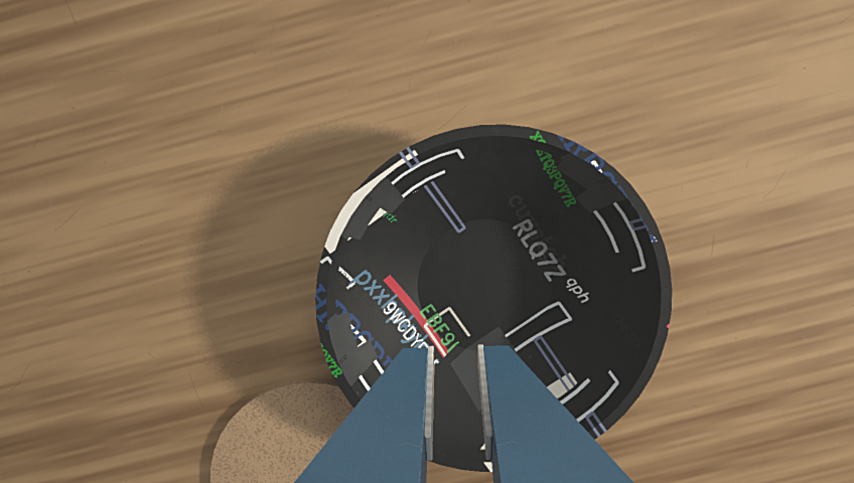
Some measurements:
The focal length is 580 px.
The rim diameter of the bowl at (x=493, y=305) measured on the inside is 5.1in.
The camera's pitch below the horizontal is 82°.
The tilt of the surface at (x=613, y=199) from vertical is 36°.
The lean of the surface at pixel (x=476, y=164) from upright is 44°.
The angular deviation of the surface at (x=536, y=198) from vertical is 49°.
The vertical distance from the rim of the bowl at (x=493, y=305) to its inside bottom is 1.4in.
